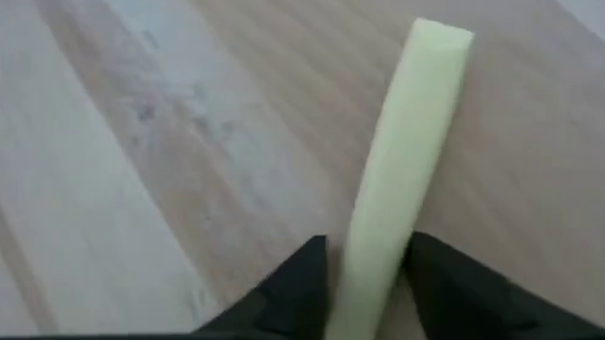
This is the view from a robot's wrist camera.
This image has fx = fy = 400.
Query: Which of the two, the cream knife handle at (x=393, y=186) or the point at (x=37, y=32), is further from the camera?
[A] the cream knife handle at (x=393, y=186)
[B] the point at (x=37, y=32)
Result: B
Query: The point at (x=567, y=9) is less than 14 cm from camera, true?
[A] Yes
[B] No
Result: A
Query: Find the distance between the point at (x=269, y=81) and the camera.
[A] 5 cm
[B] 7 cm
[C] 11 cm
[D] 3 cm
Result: C
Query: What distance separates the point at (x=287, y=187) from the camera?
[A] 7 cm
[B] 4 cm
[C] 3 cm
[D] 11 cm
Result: D
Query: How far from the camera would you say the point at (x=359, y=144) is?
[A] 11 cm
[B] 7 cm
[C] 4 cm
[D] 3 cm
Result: A
